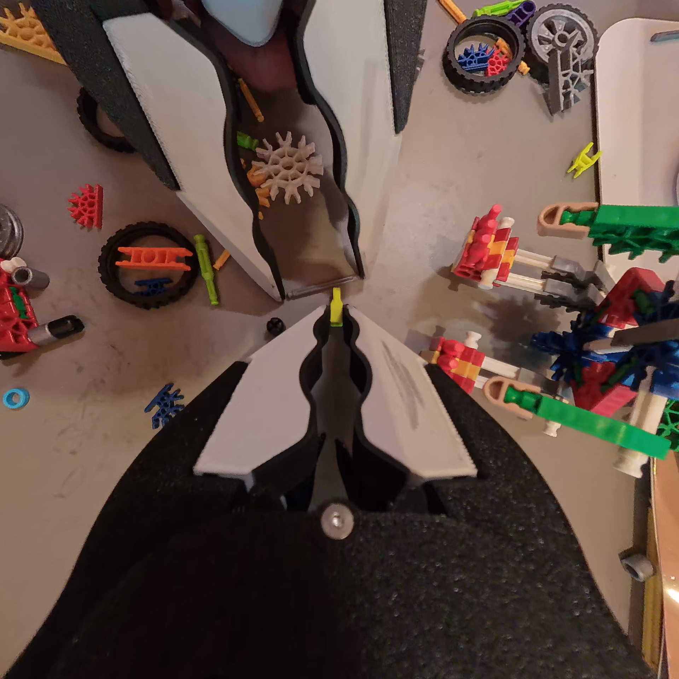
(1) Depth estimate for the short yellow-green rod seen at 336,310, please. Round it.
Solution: 14cm
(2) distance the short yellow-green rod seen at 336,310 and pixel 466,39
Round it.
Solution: 19cm
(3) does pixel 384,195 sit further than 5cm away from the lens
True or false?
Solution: true
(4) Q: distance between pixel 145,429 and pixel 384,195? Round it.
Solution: 16cm
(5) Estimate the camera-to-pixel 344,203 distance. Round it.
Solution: 16cm
